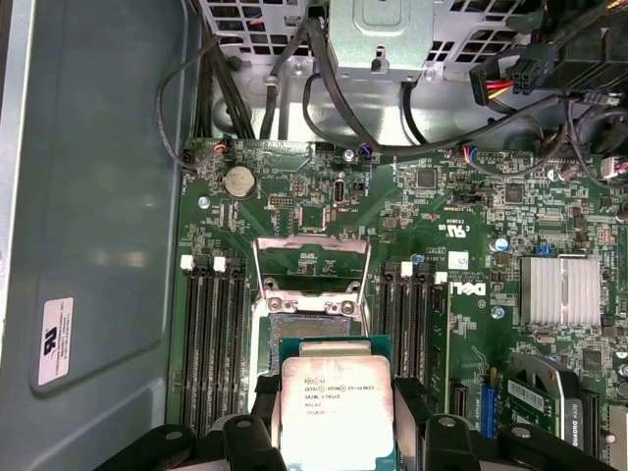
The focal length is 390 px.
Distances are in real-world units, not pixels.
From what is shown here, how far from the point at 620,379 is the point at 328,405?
0.221 meters

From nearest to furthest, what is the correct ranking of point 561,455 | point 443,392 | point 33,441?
1. point 561,455
2. point 33,441
3. point 443,392

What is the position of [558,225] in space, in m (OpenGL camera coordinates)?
(0.161, 0.010, -0.253)

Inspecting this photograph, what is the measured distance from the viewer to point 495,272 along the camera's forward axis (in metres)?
0.251

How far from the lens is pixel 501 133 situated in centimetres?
27.0

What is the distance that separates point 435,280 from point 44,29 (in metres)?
0.217

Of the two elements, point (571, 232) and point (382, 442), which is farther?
point (571, 232)

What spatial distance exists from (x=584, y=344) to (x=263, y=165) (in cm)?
23.9

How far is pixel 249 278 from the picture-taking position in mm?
253

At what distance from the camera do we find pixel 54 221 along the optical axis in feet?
0.465

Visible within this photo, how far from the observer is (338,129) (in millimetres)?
274

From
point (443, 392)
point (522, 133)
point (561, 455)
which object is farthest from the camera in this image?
point (522, 133)

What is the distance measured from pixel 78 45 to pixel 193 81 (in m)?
0.128

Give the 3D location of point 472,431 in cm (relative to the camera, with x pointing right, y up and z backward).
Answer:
(4.1, -5.0, -10.0)

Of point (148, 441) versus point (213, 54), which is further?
point (213, 54)

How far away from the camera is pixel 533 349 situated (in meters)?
0.247

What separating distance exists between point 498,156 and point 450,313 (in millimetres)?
109

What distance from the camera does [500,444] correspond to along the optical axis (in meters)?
0.098

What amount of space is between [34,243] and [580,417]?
0.239 metres

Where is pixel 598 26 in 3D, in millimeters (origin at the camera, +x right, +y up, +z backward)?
(137, 103, -185)

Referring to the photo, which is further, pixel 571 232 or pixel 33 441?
pixel 571 232

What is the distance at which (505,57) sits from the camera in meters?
0.249

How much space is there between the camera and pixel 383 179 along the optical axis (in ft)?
0.843
